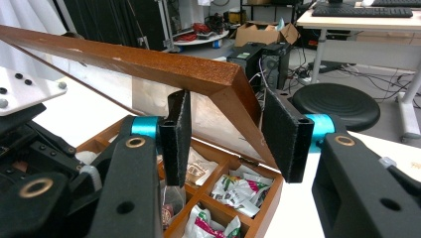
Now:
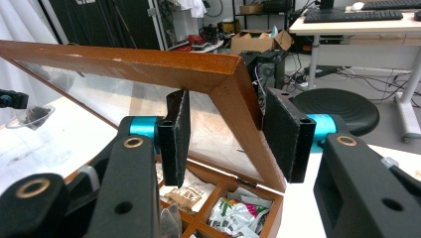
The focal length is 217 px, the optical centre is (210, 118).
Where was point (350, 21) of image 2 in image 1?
[358, 16]
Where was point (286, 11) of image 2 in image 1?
[294, 4]
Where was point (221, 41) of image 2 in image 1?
[227, 31]
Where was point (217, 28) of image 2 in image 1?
[223, 17]
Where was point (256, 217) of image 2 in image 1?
[257, 193]
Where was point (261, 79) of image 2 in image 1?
[265, 72]
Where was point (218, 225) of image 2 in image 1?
[221, 198]
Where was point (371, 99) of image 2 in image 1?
[373, 98]
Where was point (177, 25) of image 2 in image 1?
[182, 12]
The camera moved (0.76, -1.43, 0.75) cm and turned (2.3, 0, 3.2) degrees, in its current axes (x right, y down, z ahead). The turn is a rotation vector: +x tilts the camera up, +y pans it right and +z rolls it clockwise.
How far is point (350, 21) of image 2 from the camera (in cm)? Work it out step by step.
In image 1: (358, 16)
Lens distortion: small
With the camera's turn undone = (358, 16) rotated by (-2.3, 0, -3.2) degrees = (350, 19)
Parallax in y = 19 - 21 = -2 px, too small to triangulate
Depth by eye ~ 111.8 cm
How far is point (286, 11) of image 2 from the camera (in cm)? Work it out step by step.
In image 1: (294, 4)
Lens distortion: small
With the camera's turn undone = (294, 4) rotated by (-2.3, 0, -3.2) degrees = (286, 11)
Parallax in x = 286 - 286 = 0 px, too small to triangulate
Depth by eye ~ 253.6 cm
